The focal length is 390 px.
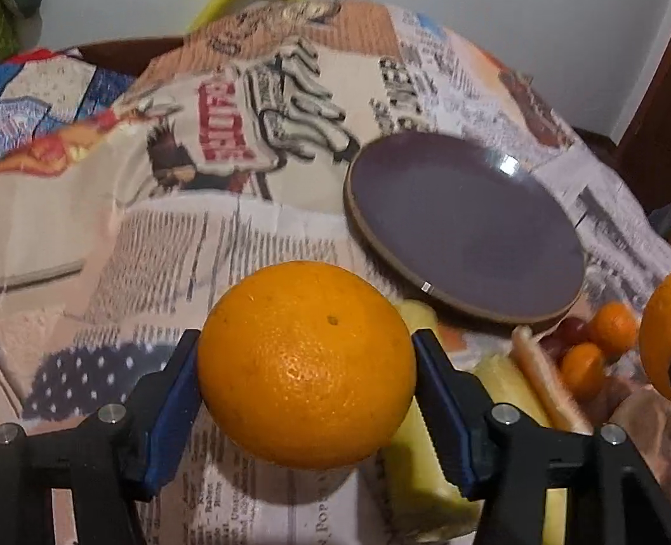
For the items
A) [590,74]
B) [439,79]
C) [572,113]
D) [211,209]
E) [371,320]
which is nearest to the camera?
[371,320]

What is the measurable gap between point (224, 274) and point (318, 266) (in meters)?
0.10

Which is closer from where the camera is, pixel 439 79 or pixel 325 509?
pixel 325 509

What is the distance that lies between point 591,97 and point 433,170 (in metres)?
2.13

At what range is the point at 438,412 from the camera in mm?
89

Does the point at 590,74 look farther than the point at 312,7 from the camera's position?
Yes

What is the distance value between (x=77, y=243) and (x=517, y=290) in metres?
0.29

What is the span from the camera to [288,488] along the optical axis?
140mm

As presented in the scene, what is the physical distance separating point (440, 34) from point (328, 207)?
53.4cm

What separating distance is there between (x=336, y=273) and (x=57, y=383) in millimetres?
153

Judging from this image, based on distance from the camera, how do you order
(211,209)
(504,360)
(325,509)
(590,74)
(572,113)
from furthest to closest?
(572,113), (590,74), (211,209), (504,360), (325,509)

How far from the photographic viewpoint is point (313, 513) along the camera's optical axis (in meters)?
0.14

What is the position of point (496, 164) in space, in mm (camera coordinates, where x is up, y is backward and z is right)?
(94, -322, 147)

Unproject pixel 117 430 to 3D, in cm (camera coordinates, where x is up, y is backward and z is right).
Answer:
(-3.4, -6.7, -4.4)

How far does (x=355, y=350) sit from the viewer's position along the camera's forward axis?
9.1 centimetres

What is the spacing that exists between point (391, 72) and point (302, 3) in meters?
0.24

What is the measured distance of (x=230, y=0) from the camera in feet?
3.62

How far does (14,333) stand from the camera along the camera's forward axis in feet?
0.55

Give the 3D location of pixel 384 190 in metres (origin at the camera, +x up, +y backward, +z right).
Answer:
(0.058, -0.272, 0.035)

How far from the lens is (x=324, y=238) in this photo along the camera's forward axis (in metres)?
0.24

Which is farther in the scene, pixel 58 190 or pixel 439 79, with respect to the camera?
pixel 439 79

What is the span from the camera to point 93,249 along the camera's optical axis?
8.57 inches

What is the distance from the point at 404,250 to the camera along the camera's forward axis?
239 millimetres
